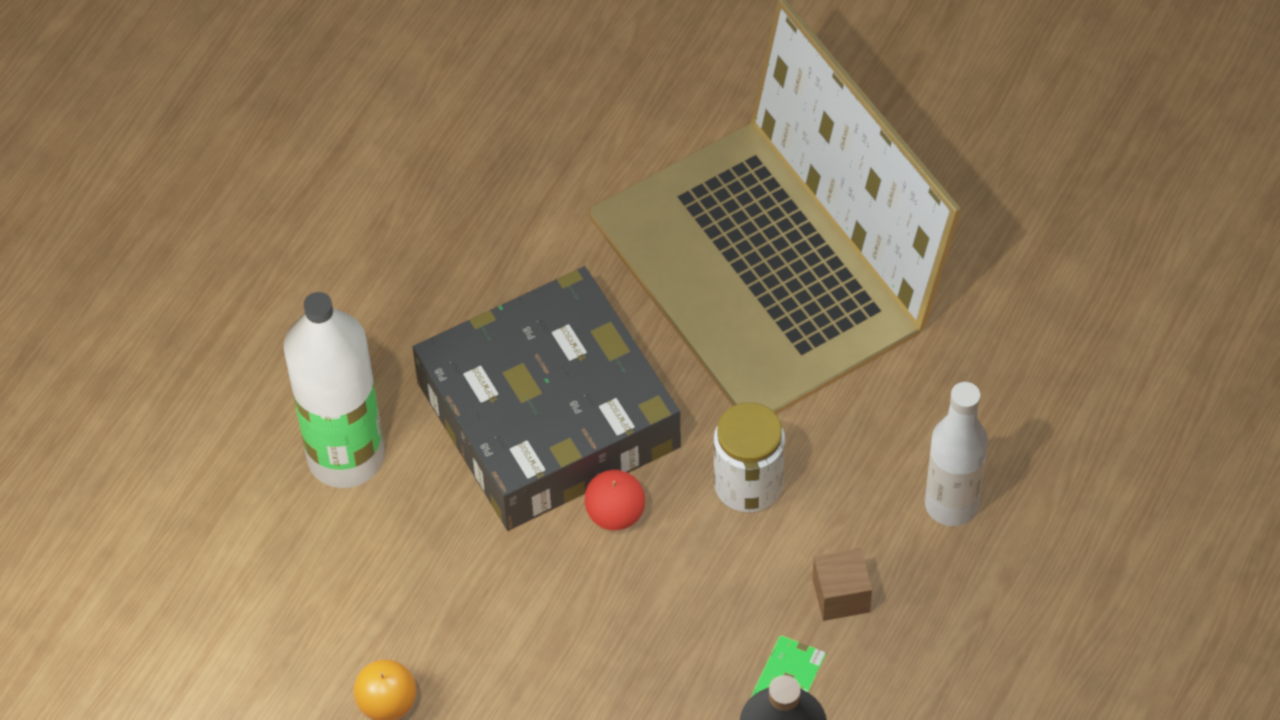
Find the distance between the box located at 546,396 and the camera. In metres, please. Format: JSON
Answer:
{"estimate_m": 3.66}
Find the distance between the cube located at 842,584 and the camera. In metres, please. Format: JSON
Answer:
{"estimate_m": 3.56}
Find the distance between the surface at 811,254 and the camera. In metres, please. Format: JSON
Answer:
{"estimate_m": 3.84}
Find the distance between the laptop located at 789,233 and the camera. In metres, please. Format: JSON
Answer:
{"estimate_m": 3.85}
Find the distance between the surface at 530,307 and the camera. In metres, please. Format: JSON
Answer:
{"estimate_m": 3.73}
